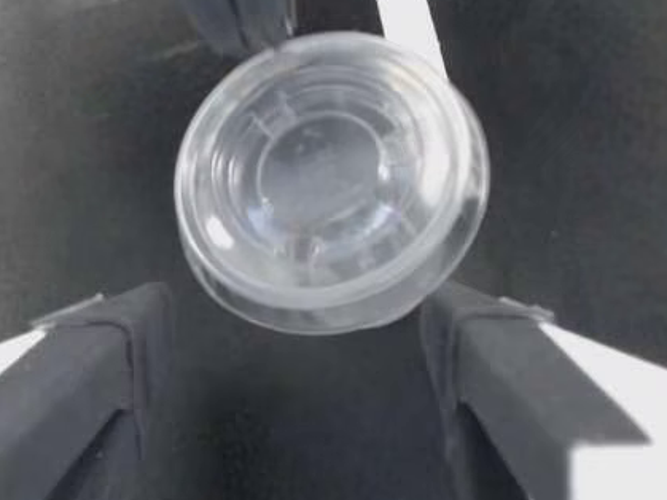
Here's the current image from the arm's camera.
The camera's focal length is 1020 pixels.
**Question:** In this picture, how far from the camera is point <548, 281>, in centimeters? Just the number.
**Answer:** 16.3

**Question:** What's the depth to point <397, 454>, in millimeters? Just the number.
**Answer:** 156

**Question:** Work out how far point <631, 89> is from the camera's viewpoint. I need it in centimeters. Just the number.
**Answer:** 17.4

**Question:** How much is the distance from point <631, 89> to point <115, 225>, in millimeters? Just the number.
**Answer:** 92

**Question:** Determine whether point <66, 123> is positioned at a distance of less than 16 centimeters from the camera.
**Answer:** No

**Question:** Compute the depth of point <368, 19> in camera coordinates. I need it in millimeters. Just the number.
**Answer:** 190

